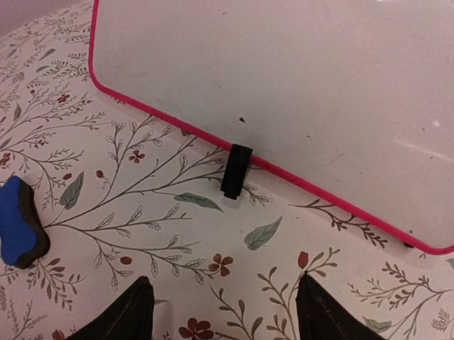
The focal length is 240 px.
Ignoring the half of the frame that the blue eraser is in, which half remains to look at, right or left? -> right
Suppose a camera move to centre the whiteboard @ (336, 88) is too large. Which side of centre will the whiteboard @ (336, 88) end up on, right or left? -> left
